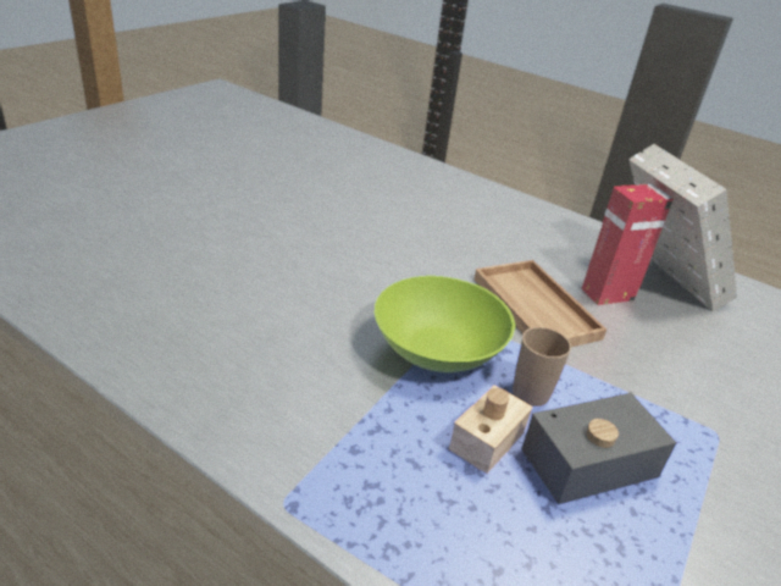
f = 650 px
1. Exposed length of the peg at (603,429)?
1cm
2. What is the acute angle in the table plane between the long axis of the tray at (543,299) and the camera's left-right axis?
67°
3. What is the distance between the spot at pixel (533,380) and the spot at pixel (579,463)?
13cm
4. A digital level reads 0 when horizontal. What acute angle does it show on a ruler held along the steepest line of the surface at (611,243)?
89°
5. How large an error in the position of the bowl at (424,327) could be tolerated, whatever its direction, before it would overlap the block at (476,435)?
3cm
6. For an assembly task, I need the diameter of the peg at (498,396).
2cm
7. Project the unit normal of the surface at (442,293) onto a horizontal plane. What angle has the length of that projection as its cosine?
32°
